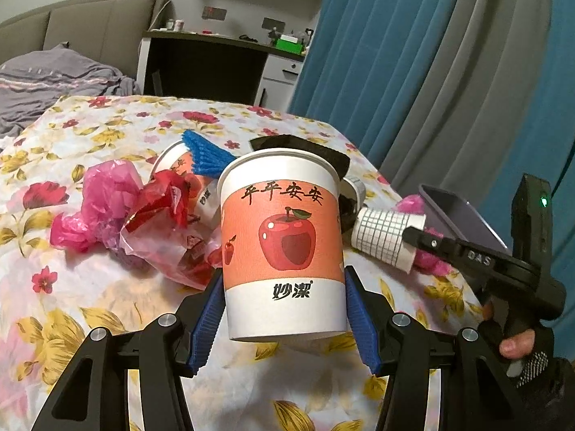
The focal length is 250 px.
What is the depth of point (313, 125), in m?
0.636
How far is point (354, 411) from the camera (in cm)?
13.9
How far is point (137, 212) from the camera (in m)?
0.147
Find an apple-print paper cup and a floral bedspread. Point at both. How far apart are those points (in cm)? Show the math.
Apple-print paper cup: at (279, 222), depth ≈ 9.8 cm
Floral bedspread: at (288, 412), depth ≈ 13.1 cm
Gap across the image ≈ 13.6 cm
Depth gap = 13.1 − 9.8 = 3.3 cm
Distance = √(gap across the image² + depth gap²) = √(13.6² + 3.3²) = 14.0 cm
